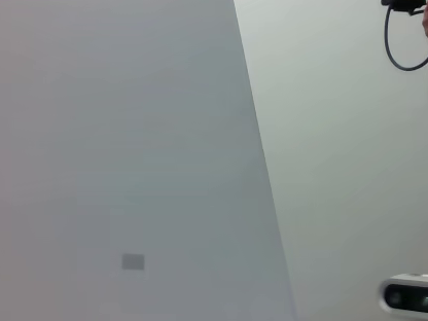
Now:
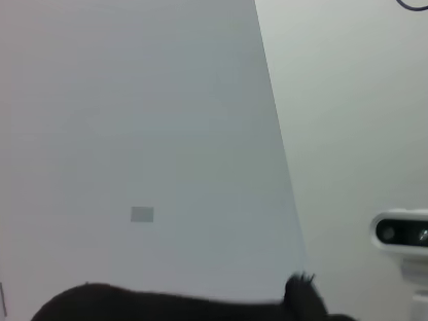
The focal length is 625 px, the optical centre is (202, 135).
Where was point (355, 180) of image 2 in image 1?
[348, 227]
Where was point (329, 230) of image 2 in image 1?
[323, 277]
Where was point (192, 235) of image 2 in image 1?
[182, 282]
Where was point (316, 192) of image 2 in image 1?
[309, 239]
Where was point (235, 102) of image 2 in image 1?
[225, 152]
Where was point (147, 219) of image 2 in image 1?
[138, 267]
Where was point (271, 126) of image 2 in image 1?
[260, 175]
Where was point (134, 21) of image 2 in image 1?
[129, 73]
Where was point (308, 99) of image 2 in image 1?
[301, 146]
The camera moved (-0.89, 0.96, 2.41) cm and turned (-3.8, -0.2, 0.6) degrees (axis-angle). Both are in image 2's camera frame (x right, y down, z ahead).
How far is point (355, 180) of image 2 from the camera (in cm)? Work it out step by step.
Same point in image 1: (348, 227)
Lens distortion: small
With the camera's turn undone = (348, 227) rotated by (3.8, 0.2, -0.6) degrees = (350, 184)
Parallax in x = 350 - 355 = -5 px, too small to triangulate
Estimated depth ≈ 172.1 cm
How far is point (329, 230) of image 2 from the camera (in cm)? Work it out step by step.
Same point in image 1: (323, 277)
Lens distortion: small
With the camera's turn undone = (323, 277) rotated by (3.8, 0.2, -0.6) degrees = (325, 233)
Parallax in x = 325 - 329 = -4 px, too small to triangulate
Estimated depth ≈ 173.3 cm
